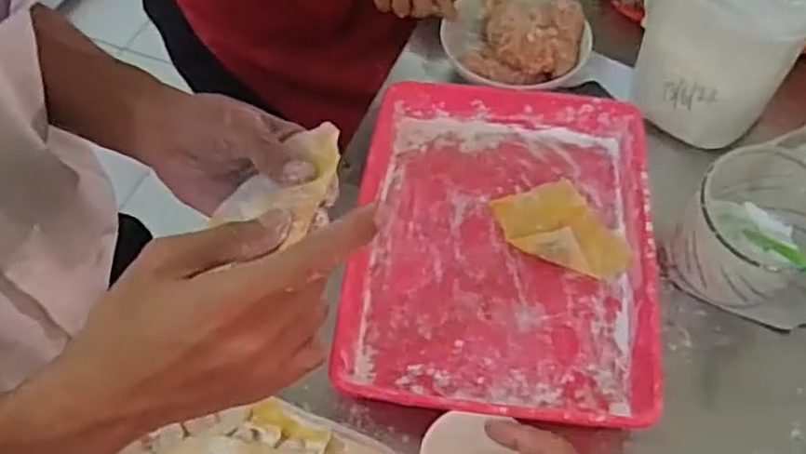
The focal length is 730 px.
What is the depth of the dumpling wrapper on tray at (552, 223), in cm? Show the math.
Opposite edges: (490, 202), (630, 261)
Actual size ≈ 15.3 cm
Size in the image = √((630 − 490)² + (261 − 202)²) = 152 px
Depth = focal length × actual size / size in the image = 730 × 15.3 / 152 = 73.5 cm
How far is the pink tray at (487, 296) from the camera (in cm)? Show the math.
Opposite edges: (494, 89), (496, 415)
Actual size ≈ 32.0 cm
Size in the image = √((496 − 494)² + (415 − 89)²) = 326 px
Depth = focal length × actual size / size in the image = 730 × 32.0 / 326 = 71.7 cm
